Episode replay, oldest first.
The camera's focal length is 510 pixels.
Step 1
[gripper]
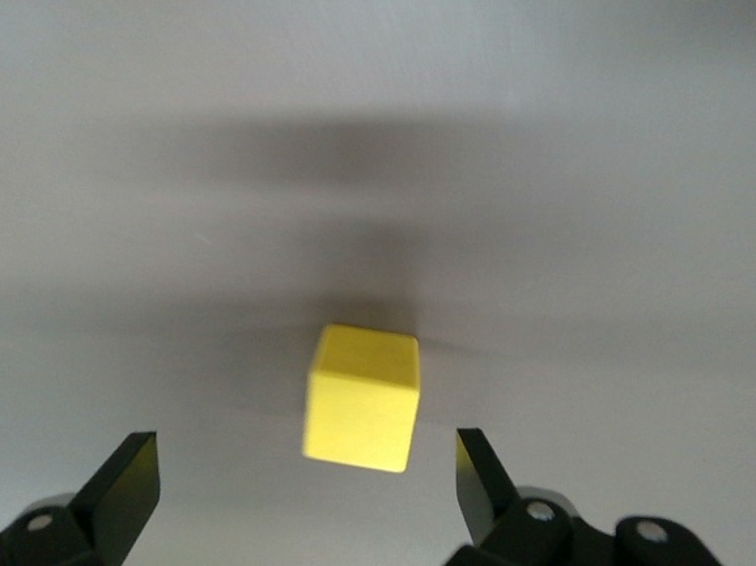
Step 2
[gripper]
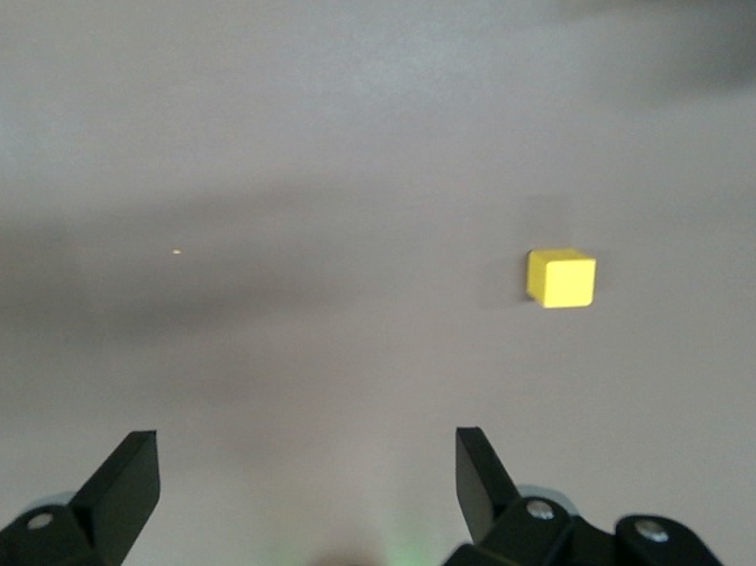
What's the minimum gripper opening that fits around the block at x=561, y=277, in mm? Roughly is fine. roughly 69 mm
